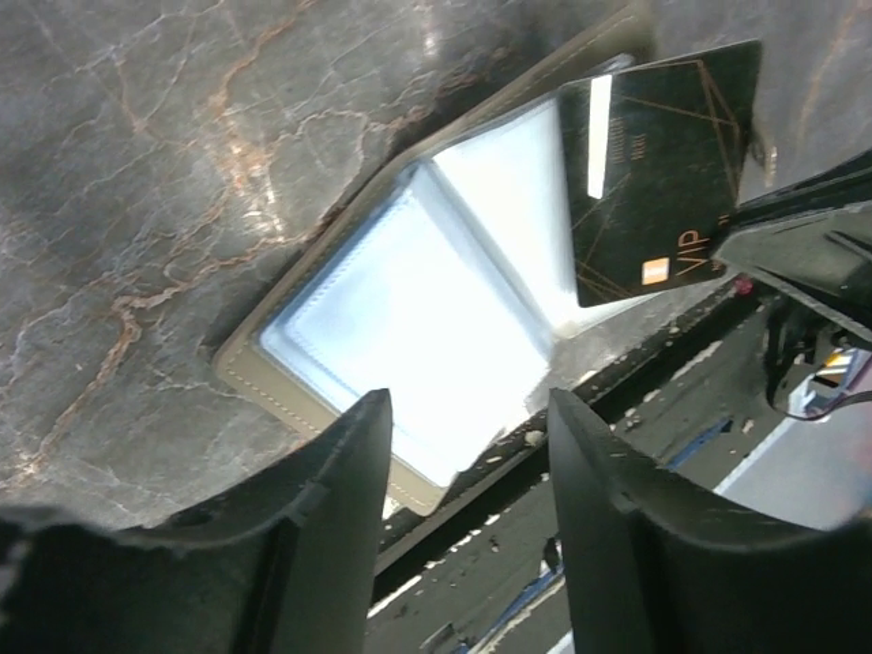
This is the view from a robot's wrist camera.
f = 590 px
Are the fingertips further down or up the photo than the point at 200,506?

In the photo, the fingertips appear further up.

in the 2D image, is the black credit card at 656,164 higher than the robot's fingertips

Yes.

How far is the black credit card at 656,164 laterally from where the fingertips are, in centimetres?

Maybe 6 centimetres to the right.

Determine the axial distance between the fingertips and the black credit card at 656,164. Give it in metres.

Approximately 0.07 metres.

